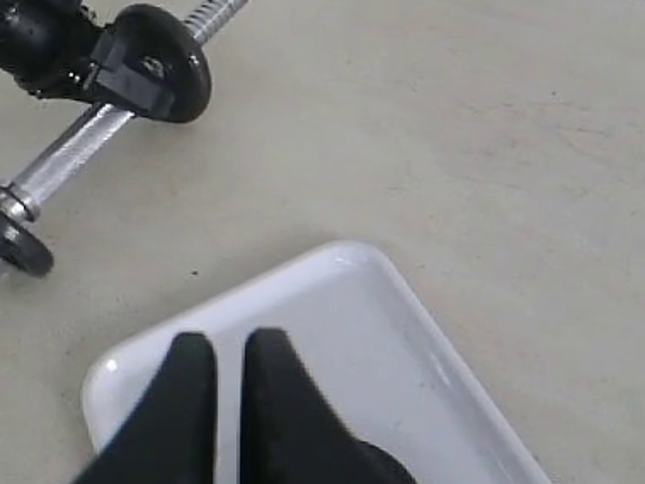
In this image, the tray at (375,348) sits on the gripper's right.
Projected onto the approach axis, the distance from the fingertips to the tray comes to 30.8 cm.
